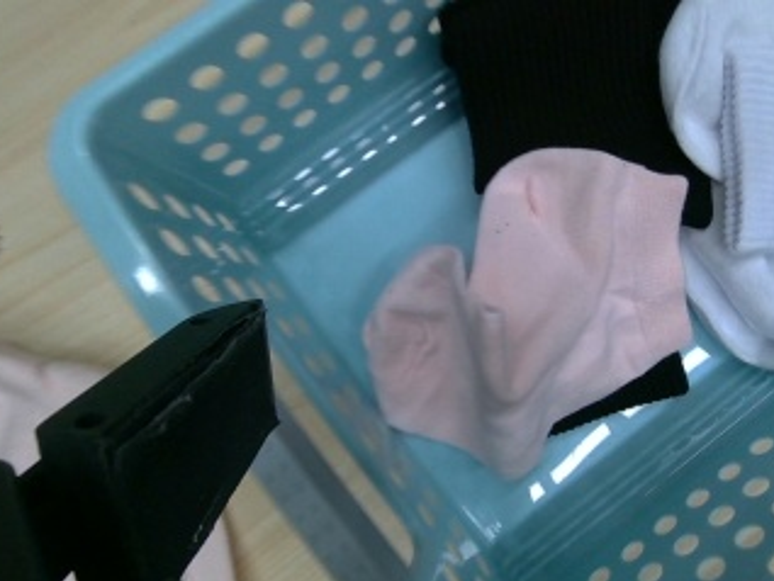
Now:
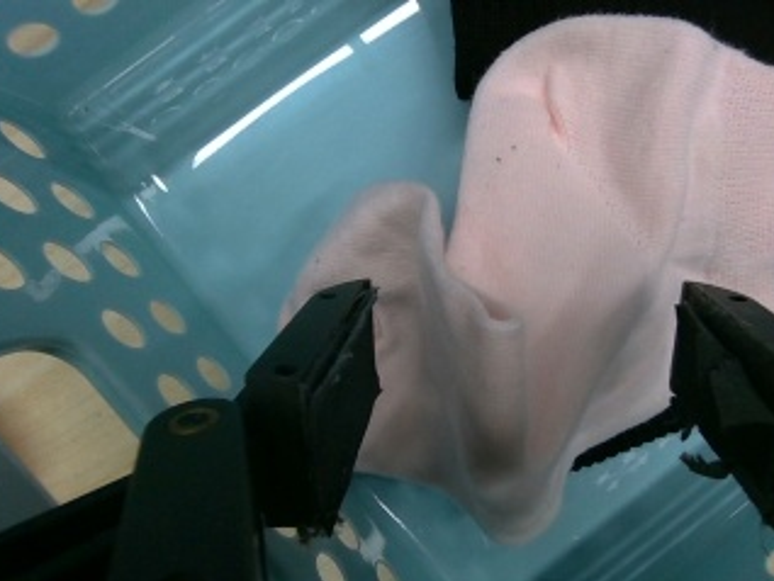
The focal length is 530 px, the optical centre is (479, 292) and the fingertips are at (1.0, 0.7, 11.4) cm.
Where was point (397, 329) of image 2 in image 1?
[437, 335]
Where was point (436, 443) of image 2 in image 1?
[462, 412]
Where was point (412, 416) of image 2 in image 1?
[448, 396]
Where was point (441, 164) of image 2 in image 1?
[464, 232]
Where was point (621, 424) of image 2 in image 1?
[582, 400]
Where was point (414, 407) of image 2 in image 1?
[449, 389]
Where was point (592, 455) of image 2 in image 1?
[565, 424]
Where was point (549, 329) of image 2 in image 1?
[528, 330]
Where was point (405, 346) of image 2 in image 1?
[441, 346]
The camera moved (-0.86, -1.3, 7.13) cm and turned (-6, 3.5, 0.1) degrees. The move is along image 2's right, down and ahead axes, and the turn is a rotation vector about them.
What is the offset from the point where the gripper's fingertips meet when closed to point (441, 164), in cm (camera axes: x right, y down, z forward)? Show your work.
Same point in image 1: (464, 232)
Lens distortion: small
Without the rotation = (464, 232) rotated by (6, -3.5, -0.1) degrees = (431, 175)
Parallax in y = 175 - 164 = 11 px
Pixels from centre = 175 - 292 = -117 px
Depth = (focal length * move down - pixels from centre * move ahead) / parallax = (530 * (-1.3) - (-117) * 7.13) / 11 = (-689 - (-834.21)) / 11 = 145.21 / 11 = 13.2 cm
Right of the camera = (x - centre x) * depth / focal length = (441 - 479) * 13.2 / 530 = -0.9 cm
Down from the camera = (y - centre y) * depth / focal length = (164 - 292) * 13.2 / 530 = -3.2 cm
From the fingertips = (right, down, depth) - fingertips = (-0.9, -3.2, 13.2) - (1.0, 0.7, 11.4) = (-1.9, -3.9, 1.8) cm
Would closing now pinch that exact spot? no
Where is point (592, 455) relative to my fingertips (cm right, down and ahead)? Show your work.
Same point in image 1: (565, 424)
Lens distortion: small
Without the rotation = (565, 424) rotated by (6, -3.5, -0.1) degrees = (531, 365)
Parallax in y = 365 - 455 = -90 px
Pixels from centre = 365 - 292 = 73 px
Depth = (focal length * move down - pixels from centre * move ahead) / parallax = (530 * (-1.3) - 73 * 7.13) / (-90) = (-689 - 520.49) / (-90) = -1209.49 / (-90) = 13.4 cm
Right of the camera = (x - centre x) * depth / focal length = (592 - 479) * 13.4 / 530 = 2.9 cm
Down from the camera = (y - centre y) * depth / focal length = (455 - 292) * 13.4 / 530 = 4.1 cm
From the fingertips = (right, down, depth) - fingertips = (2.9, 4.1, 13.4) - (1.0, 0.7, 11.4) = (1.9, 3.4, 2.0) cm
Would closing now pinch that exact spot? no
